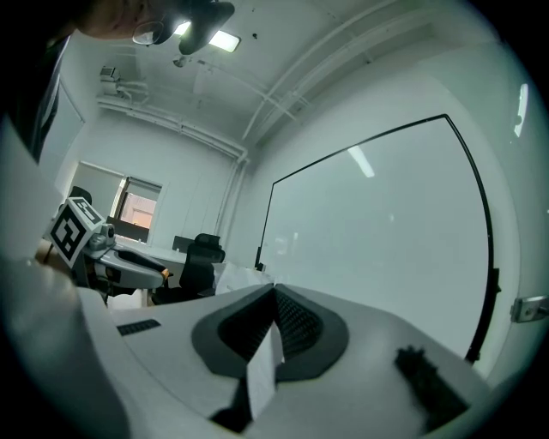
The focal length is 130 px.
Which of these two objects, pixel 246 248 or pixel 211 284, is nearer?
pixel 211 284

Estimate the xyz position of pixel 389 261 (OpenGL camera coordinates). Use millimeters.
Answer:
(376, -143, -329)

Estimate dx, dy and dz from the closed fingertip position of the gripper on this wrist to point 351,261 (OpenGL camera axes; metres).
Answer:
(0.300, -0.112, -0.336)

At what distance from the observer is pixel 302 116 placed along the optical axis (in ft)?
5.76

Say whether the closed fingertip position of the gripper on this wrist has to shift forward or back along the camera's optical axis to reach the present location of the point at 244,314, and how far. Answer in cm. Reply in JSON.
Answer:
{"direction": "back", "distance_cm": 3.3}

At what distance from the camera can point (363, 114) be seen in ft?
2.76

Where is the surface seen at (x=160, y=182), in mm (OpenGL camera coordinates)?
(-1993, 633, -1770)

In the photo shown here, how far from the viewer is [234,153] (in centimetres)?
233.6

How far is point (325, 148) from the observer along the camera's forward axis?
1.15 metres

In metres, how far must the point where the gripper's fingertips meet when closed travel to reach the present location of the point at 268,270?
0.81

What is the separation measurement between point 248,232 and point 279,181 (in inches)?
47.53

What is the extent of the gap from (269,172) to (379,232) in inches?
76.03

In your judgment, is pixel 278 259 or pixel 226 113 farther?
pixel 226 113

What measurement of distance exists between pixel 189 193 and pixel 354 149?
245.9cm

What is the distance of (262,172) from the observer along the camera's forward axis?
7.665ft

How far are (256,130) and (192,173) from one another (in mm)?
1549

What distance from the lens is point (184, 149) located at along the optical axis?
2015 mm

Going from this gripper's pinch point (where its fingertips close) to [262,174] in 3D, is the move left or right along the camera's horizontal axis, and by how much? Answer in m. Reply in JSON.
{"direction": "left", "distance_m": 0.239}

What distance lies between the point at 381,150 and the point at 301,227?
54.5 centimetres

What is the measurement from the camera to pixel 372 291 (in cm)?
34.2

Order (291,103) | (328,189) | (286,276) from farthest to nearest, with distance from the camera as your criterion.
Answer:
(291,103) > (286,276) > (328,189)

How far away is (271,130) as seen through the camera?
252.6cm

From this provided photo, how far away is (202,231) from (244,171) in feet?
4.84

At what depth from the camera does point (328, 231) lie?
562mm

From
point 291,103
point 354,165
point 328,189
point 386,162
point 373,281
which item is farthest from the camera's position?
point 291,103

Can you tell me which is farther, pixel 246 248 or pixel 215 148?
pixel 215 148

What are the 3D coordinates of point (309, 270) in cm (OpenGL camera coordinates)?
(16.5, -25.3, -58.9)
